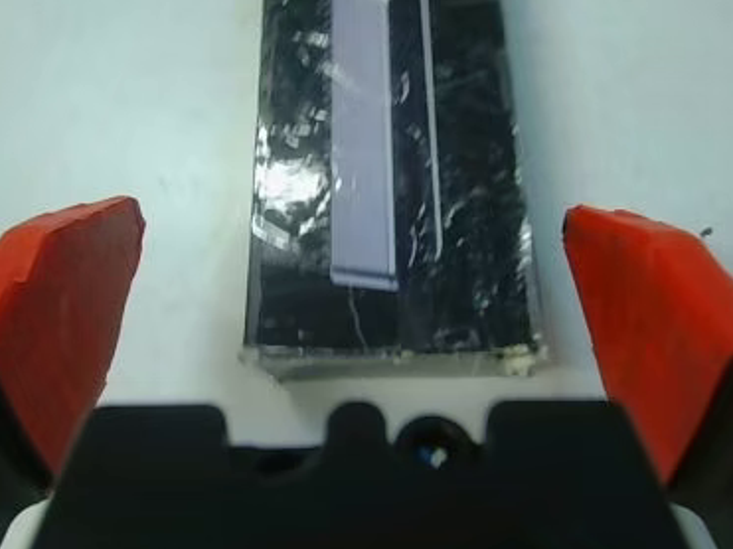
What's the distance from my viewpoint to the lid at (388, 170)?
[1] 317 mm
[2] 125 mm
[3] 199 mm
2
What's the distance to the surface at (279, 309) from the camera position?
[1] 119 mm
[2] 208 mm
1
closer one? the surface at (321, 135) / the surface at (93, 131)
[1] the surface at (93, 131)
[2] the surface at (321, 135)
2
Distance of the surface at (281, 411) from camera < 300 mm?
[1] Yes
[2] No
1
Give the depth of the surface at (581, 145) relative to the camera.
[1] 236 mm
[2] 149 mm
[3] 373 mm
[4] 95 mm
2
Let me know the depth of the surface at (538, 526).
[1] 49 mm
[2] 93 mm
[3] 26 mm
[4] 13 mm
1
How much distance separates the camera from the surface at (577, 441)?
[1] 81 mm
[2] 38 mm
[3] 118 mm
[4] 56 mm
4
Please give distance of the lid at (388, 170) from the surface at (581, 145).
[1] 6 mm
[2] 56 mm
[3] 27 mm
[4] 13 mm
2
